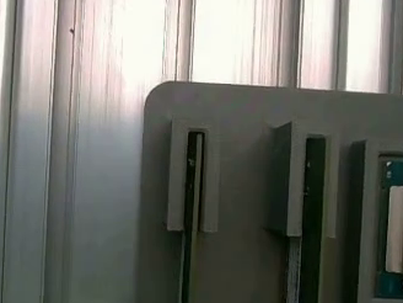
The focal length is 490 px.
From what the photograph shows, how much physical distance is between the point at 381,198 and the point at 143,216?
0.080m

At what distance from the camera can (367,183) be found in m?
0.163

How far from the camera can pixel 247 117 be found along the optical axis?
0.564 feet

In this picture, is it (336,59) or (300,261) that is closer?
(300,261)

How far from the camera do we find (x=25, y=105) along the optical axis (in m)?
0.172

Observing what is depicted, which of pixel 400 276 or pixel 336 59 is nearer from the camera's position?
pixel 400 276

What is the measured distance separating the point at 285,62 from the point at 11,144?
0.105 meters

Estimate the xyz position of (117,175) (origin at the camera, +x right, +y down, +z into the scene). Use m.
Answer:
(-0.030, 0.009, 0.173)

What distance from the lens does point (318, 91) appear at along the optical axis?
0.176 meters

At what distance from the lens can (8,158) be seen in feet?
0.565

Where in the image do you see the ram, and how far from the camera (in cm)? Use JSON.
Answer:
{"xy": [191, 202], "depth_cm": 14.5}

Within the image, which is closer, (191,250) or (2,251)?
(191,250)

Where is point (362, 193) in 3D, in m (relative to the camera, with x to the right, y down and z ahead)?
(0.053, 0.014, 0.163)

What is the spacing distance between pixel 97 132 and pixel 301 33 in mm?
83

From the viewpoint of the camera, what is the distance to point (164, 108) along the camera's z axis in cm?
17.0

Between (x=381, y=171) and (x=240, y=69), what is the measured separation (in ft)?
0.199

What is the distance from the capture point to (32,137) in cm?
17.2

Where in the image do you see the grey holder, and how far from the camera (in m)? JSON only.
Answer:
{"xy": [246, 123], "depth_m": 0.172}

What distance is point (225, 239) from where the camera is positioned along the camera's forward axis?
0.549 feet
